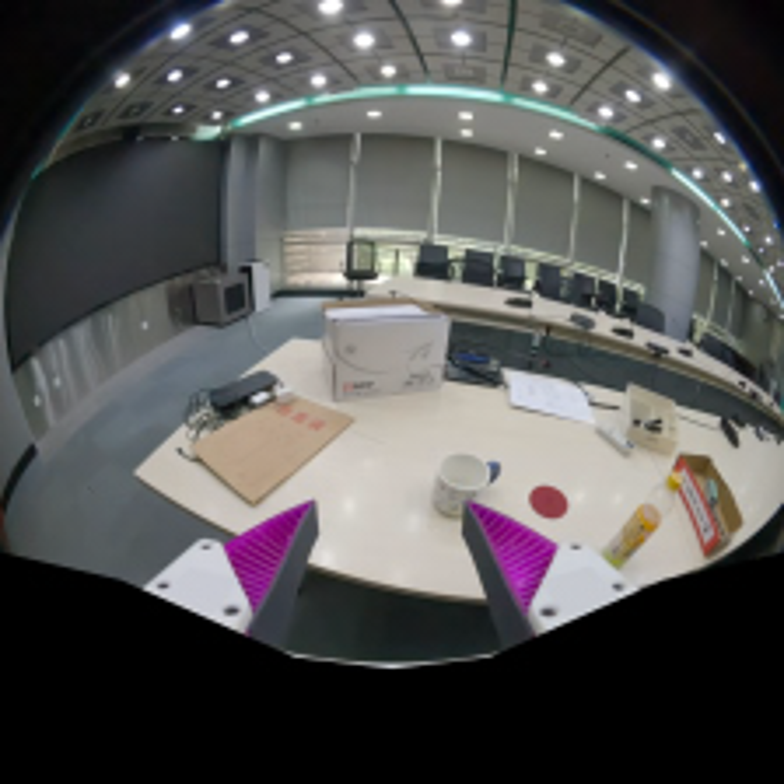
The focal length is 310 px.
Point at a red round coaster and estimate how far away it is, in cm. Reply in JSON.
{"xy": [551, 502], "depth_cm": 53.0}
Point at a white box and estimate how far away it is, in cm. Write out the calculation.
Location: (386, 348)
Opposite edges: (328, 355), (446, 341)
Size in pixels = √((446 − 328)² + (355 − 341)²) = 119 px
Physical size ≈ 32.0 cm
Distance = focal length × physical size ÷ size in pixels = 310 × 32.0 ÷ 119 = 83.4 cm
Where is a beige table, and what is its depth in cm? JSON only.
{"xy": [351, 449], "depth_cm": 65.7}
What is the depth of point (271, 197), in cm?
390.3
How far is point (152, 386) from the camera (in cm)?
220.5
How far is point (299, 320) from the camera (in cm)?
384.3
